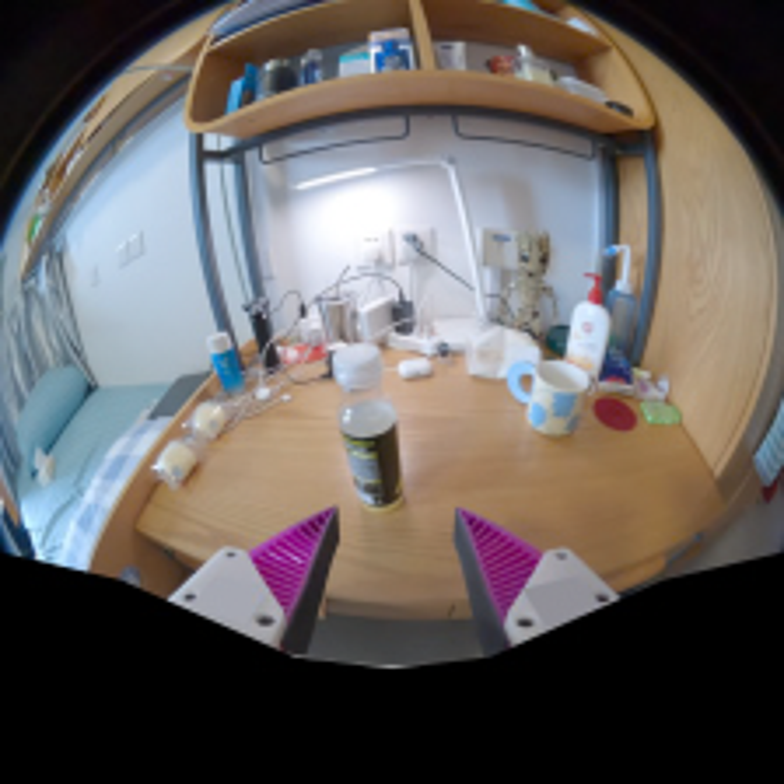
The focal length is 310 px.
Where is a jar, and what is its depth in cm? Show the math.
Position in the image: (365, 418)
Edge pixels: (340, 430), (396, 424)
Apparent span = sqrt((396 - 340)^2 + (430 - 424)^2) = 56 px
Physical span ≈ 4.6 cm
Depth = focal length * physical span / apparent span = 310 * 4.6 / 56 = 25.5 cm
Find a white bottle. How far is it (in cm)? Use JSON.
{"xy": [589, 334], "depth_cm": 45.4}
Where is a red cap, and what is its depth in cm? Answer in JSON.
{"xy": [593, 295], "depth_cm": 42.6}
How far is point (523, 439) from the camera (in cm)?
39.4
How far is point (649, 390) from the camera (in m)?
0.425
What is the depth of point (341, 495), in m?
0.339
